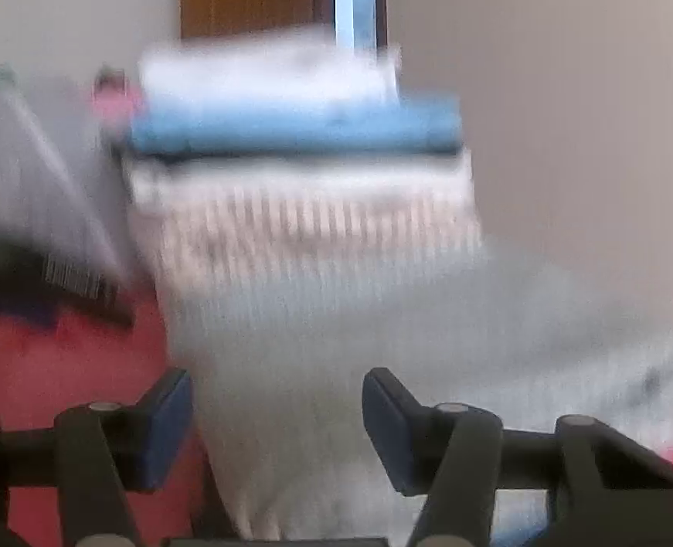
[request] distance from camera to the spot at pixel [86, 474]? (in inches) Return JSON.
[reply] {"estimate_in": 2.7}
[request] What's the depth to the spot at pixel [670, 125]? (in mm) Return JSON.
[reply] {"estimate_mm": 1058}
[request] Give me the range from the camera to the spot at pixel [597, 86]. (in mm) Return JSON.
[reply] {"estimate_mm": 1219}
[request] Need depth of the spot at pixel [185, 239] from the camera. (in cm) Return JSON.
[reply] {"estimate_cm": 28.5}
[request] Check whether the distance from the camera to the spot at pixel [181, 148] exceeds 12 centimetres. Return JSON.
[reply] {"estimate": true}
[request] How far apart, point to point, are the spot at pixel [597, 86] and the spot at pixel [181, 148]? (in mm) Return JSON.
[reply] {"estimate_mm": 1222}
